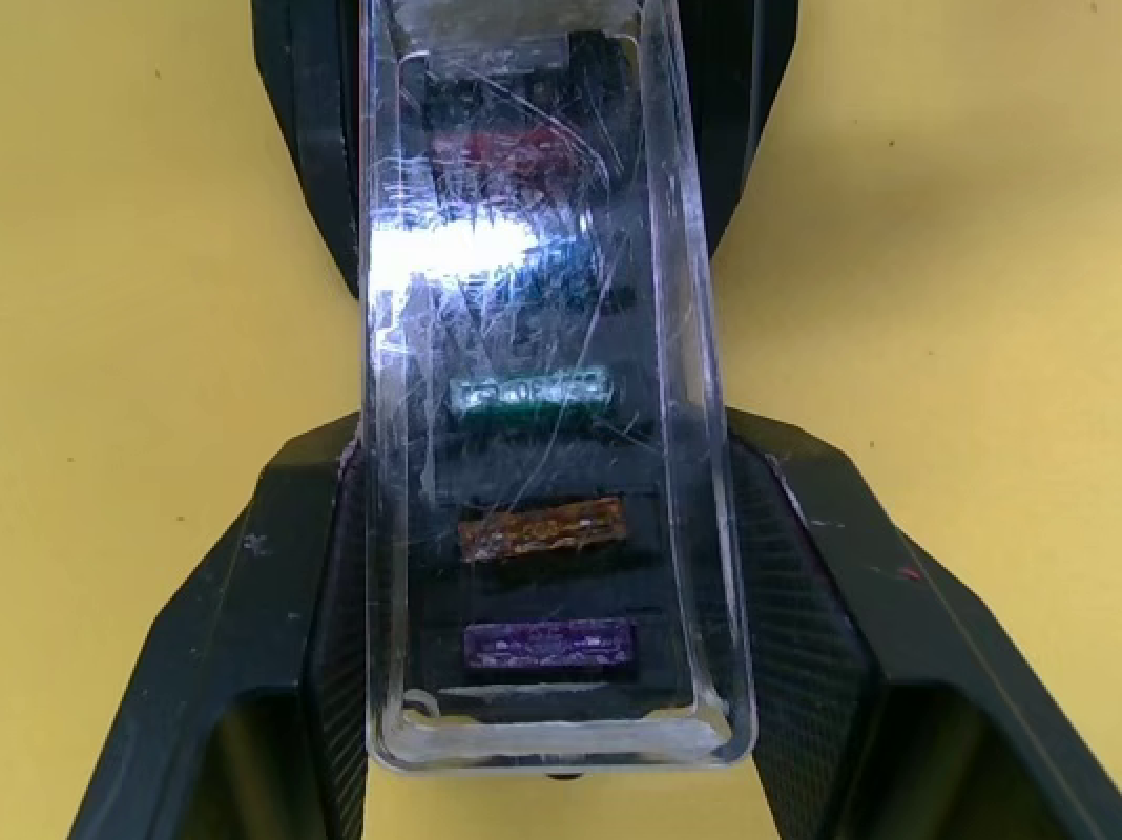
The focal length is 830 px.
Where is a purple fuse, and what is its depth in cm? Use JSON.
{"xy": [595, 643], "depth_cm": 8.2}
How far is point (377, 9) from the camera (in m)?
0.099
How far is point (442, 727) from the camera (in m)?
0.081
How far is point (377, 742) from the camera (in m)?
0.080
